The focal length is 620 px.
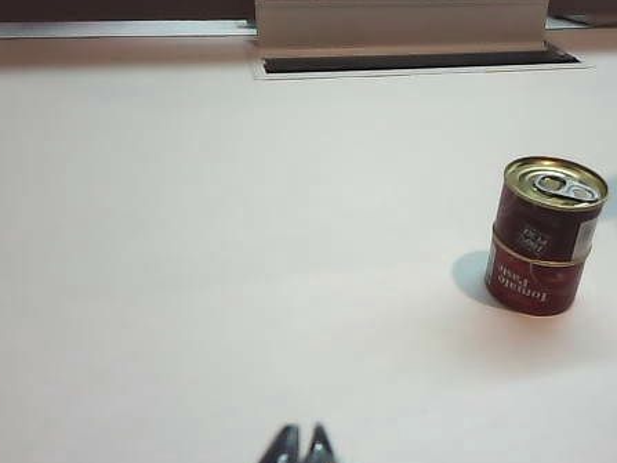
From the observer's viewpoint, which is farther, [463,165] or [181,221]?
[463,165]

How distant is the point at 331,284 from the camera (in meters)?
0.375

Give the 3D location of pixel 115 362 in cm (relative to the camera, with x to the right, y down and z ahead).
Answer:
(-9.5, 6.5, 32.6)

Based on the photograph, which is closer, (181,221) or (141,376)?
(141,376)

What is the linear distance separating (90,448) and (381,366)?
13.6cm

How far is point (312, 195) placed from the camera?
46.1cm

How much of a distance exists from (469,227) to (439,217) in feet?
0.075

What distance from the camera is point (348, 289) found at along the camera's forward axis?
1.218 ft

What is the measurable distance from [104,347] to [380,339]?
0.464ft

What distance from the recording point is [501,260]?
34.6cm

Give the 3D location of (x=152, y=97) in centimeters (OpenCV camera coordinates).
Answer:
(-15.0, -13.0, 61.6)

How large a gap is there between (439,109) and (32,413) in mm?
437

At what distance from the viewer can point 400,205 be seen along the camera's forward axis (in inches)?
17.70

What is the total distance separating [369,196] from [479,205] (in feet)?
0.267

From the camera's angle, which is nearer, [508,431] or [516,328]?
[508,431]

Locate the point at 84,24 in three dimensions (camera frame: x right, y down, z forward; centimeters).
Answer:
(-26.6, -24.8, 76.8)

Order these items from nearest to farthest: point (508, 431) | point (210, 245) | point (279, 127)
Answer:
point (508, 431), point (210, 245), point (279, 127)

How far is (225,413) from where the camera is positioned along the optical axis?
0.977 feet

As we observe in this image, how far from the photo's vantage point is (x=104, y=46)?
74.1 centimetres

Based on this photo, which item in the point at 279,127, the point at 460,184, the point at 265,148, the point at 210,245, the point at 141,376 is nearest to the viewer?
the point at 141,376

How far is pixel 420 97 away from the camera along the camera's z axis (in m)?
0.625

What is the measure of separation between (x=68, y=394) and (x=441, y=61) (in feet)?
1.845

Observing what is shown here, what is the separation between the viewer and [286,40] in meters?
0.751
